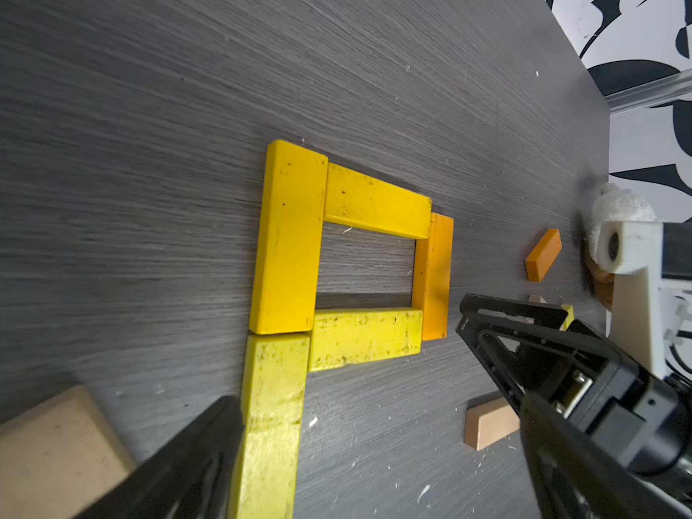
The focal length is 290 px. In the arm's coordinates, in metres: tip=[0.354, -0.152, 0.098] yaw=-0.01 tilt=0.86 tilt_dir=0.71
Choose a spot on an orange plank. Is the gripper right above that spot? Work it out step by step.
Orange plank: pixel (433, 249)
Spot straight below the gripper: (285, 363)
Error right in the picture: about 0.116 m
Error up in the picture: about 0.057 m
Picture right, in the arm's axes = (cos(yaw), sin(yaw)) = (cos(-0.01), sin(-0.01)) = (1.000, -0.010)
Picture up, in the arm's axes = (-sin(yaw), cos(yaw)) = (0.010, 1.000)
Move = error right * picture right + error up * picture up = 0.116 * (1.000, -0.010) + 0.057 * (0.010, 1.000) = (0.117, 0.056) m
New position = tip + move = (0.354, -0.152) + (0.117, 0.056) = (0.471, -0.096) m
Distance to move = sqrt(0.117^2 + 0.056^2) = 0.130 m
Lined up (within 0.02 m)? 0.130 >= 0.02, so no
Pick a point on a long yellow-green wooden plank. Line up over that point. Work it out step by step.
Long yellow-green wooden plank: pixel (375, 334)
Spot straight below the gripper: (285, 363)
Error right in the picture: about 0.060 m
Error up in the picture: about 0.005 m
Picture right, in the arm's axes = (cos(yaw), sin(yaw)) = (cos(-0.01), sin(-0.01)) = (1.000, -0.010)
Picture up, in the arm's axes = (-sin(yaw), cos(yaw)) = (0.010, 1.000)
Move = error right * picture right + error up * picture up = 0.060 * (1.000, -0.010) + 0.005 * (0.010, 1.000) = (0.060, 0.004) m
New position = tip + move = (0.354, -0.152) + (0.060, 0.004) = (0.414, -0.148) m
Distance to move = sqrt(0.060^2 + 0.004^2) = 0.060 m
Lined up to begin with (within 0.02 m)? 0.060 >= 0.02, so no
